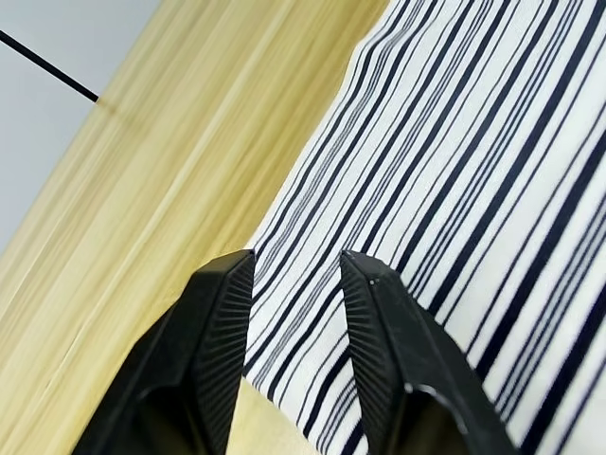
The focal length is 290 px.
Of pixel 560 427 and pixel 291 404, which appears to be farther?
pixel 291 404

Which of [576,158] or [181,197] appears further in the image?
[181,197]

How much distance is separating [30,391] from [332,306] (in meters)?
0.361

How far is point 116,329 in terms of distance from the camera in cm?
23.8

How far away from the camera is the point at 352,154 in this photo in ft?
0.550

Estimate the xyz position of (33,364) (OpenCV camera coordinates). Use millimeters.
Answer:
(-301, 133, 313)

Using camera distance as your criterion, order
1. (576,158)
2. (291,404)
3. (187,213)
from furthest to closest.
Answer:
(187,213)
(291,404)
(576,158)

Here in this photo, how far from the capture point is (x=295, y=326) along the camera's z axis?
5.73 inches

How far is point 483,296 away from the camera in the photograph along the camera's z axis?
10.1cm

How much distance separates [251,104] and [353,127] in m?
0.112

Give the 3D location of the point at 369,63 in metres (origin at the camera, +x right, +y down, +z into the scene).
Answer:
(0.041, -0.115, 0.184)

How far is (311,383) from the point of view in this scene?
0.128 meters

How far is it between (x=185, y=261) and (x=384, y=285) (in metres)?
0.186

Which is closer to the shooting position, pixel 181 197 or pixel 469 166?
pixel 469 166

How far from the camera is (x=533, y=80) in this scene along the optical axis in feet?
0.399

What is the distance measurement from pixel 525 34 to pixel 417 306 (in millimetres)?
152

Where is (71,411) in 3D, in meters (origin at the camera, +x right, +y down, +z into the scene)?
(-0.193, 0.138, 0.233)

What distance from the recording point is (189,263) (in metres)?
0.214

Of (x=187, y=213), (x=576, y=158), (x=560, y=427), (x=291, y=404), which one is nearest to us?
(x=560, y=427)

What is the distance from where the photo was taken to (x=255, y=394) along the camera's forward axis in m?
0.141

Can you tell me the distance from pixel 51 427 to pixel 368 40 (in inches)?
15.71

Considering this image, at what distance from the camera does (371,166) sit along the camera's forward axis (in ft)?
0.516

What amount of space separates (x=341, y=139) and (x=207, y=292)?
14.0 cm
